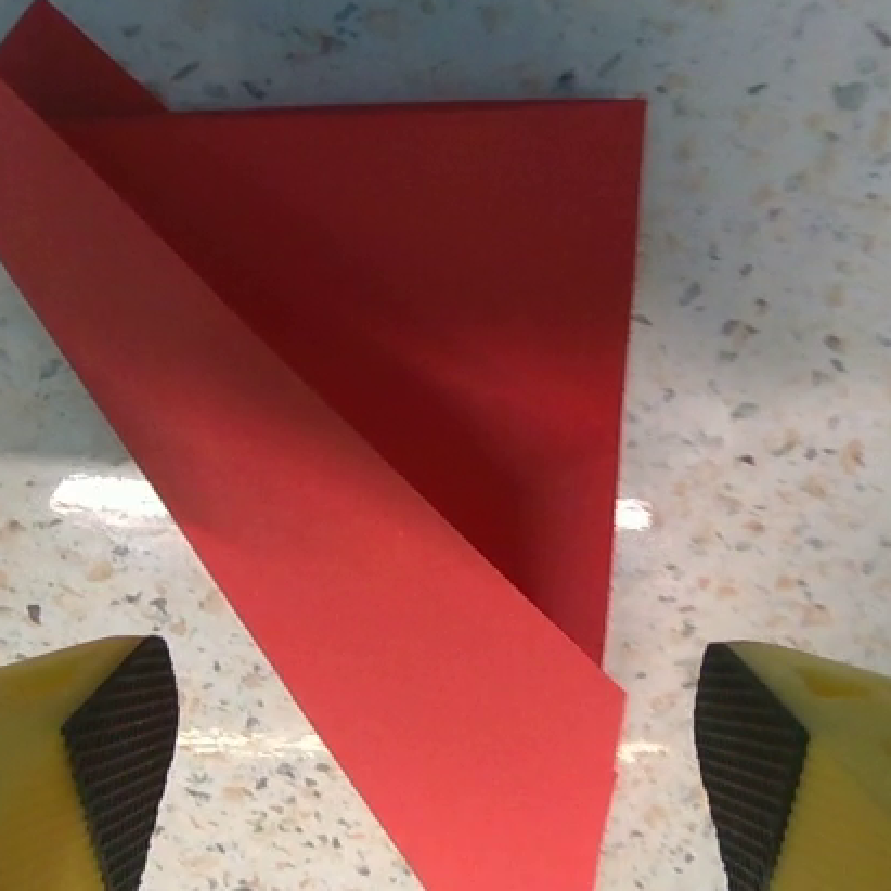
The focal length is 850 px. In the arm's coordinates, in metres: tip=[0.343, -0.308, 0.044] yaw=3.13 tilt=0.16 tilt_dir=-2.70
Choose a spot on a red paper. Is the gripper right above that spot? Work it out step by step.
Red paper: at (343, 321)
Where the gripper would land: (413, 570)
Error right in the picture ≈ -0.007 m
Error up in the picture ≈ 0.033 m
Picture right, in the arm's axes = (cos(yaw), sin(yaw)) = (cos(3.13), sin(3.13)) = (-1.000, 0.012)
Picture up, in the arm's axes = (-sin(yaw), cos(yaw)) = (-0.012, -1.000)
Move = error right × picture right + error up × picture up = -0.007 × (-1.000, 0.012) + 0.033 × (-0.012, -1.000) = (0.007, -0.033) m
New position = tip + move = (0.343, -0.308) + (0.007, -0.033) = (0.350, -0.341) m
Length of the move = √(0.007² + (-0.033)²) = 0.034 m
Lined up (within 0.02 m)? 0.034 ≥ 0.02, so no
